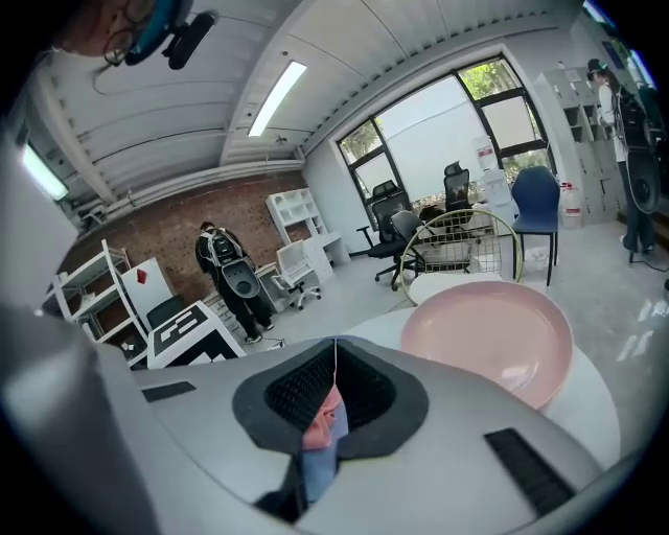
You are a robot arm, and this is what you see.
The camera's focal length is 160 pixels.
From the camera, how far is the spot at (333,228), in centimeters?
366.4 cm.
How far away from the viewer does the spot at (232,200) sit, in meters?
2.465 m.
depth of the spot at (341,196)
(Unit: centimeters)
321.7 cm.
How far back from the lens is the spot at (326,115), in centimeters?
231.4 cm.
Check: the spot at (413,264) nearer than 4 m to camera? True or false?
True.
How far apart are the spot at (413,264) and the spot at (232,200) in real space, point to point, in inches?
122.1 in.
